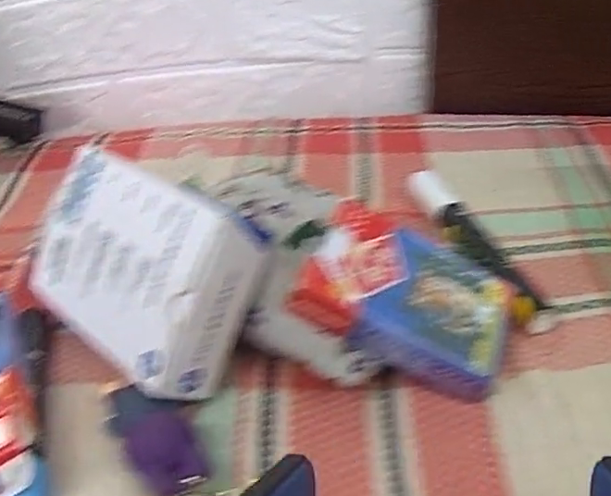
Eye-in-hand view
[request] In this picture, how far from the camera is point (165, 365)?
A) 20 inches B) 10 inches
[reply] B
[request] From the camera's point of view, is point (402, 408) or point (142, 78) farther away?
A) point (402, 408) B) point (142, 78)
[reply] B
[request] Tell me the distance between the camera and point (523, 468).
A) 5 inches B) 9 inches
[reply] B
